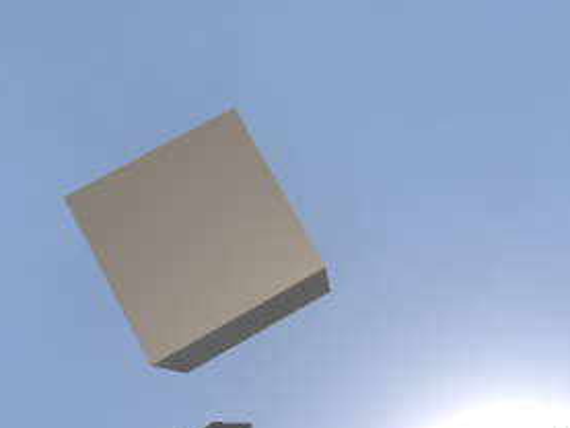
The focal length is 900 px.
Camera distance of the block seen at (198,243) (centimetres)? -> 20.3 centimetres
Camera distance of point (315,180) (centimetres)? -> 24.8 centimetres
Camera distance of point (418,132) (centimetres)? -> 24.8 centimetres
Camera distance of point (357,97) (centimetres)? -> 25.2 centimetres
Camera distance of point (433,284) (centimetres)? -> 23.9 centimetres
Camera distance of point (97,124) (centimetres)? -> 25.6 centimetres
